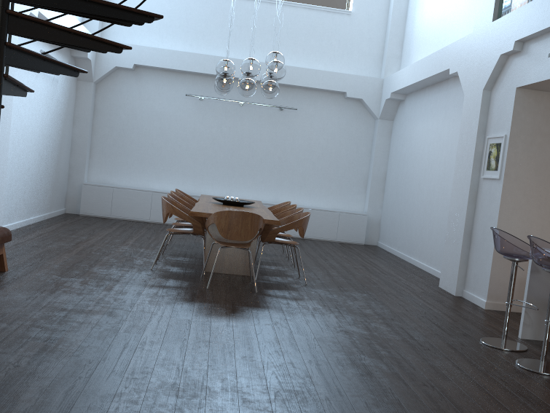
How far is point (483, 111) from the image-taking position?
307 inches

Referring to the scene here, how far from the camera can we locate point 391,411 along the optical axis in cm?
365

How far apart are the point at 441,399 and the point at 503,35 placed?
4907 mm

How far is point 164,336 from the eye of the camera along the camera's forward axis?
4699 mm

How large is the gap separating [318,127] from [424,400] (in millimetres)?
9689

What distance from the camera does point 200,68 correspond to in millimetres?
12602

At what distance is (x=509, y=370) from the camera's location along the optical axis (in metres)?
4.78

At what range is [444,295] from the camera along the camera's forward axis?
7.88 meters

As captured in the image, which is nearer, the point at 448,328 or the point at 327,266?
the point at 448,328

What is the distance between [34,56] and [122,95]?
8762 mm

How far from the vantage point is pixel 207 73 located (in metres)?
12.6

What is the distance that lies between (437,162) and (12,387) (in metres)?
7.88

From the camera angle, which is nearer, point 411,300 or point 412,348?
point 412,348

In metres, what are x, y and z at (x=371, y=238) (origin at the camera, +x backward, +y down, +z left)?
(-13.10, 0.65, -1.98)

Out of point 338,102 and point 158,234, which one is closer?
point 158,234

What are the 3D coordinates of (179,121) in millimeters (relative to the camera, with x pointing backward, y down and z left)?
(-12925, -1693, 1893)

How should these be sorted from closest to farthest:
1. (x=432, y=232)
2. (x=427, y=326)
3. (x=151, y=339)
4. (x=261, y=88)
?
(x=151, y=339) < (x=427, y=326) < (x=261, y=88) < (x=432, y=232)

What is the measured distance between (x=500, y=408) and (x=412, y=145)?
7.99 m

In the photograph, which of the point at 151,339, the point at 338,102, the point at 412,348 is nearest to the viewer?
the point at 151,339

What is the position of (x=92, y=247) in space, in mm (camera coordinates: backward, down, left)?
(-8577, 539, 2399)

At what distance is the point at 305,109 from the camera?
13.1 meters

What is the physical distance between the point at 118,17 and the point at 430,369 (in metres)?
3.23

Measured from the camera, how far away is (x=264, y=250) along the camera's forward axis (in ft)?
33.8
